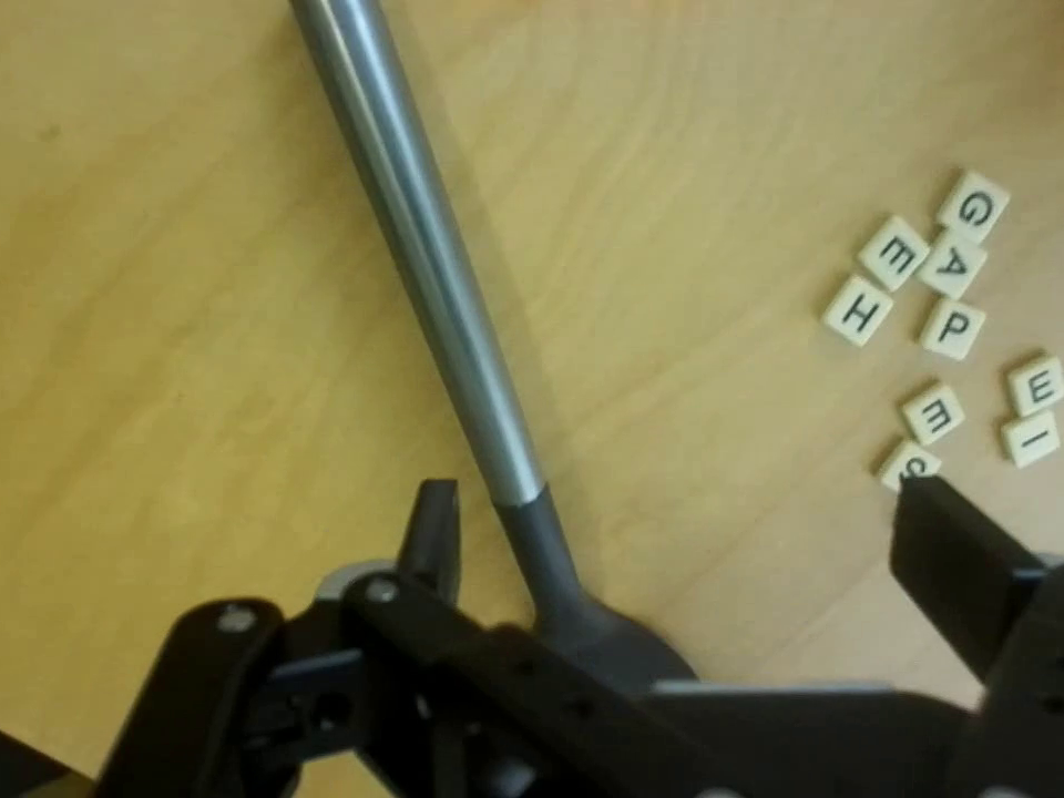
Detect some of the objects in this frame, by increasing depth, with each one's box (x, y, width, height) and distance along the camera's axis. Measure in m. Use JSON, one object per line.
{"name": "metal handle spatula", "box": [291, 0, 403, 695], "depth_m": 0.208}
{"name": "white letter tile", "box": [938, 171, 73, 73], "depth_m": 0.271}
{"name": "white letter tile", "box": [858, 216, 72, 75], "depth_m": 0.272}
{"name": "white letter tile", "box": [823, 275, 70, 72], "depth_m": 0.277}
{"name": "white letter tile", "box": [919, 229, 69, 70], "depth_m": 0.277}
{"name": "white letter tile", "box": [921, 298, 65, 62], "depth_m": 0.286}
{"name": "white letter tile", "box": [901, 382, 64, 65], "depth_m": 0.298}
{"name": "white letter tile", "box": [1002, 411, 59, 57], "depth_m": 0.311}

